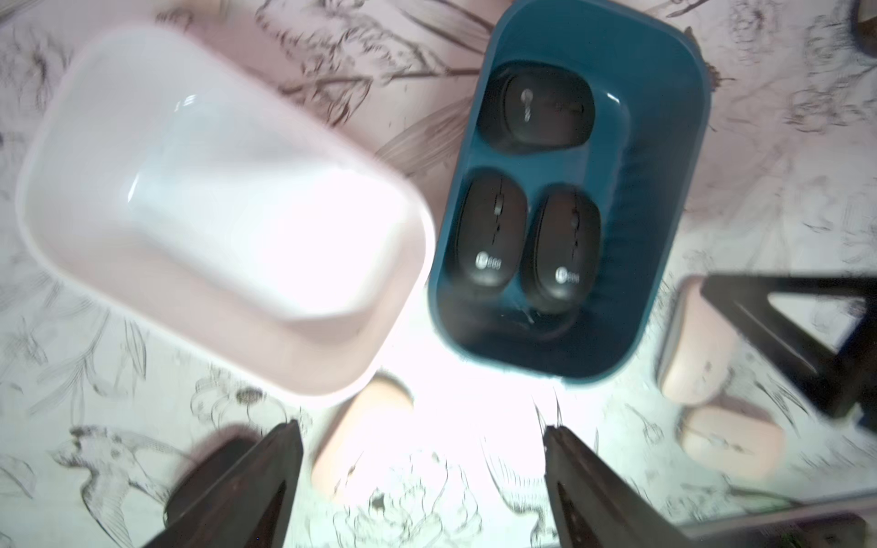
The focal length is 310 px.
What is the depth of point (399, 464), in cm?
29.1
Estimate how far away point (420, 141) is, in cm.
26.6
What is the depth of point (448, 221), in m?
0.209
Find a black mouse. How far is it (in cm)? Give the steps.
Position in the image: (537, 105)
Endpoints: (533, 152), (540, 63)
Size in the image = sqrt((540 - 533)^2 + (152 - 63)^2) = 89 px
Actual size ≈ 6.8 cm
Distance from the camera = focal length * actual size / size in the image = 310 * 6.8 / 89 = 23.7 cm
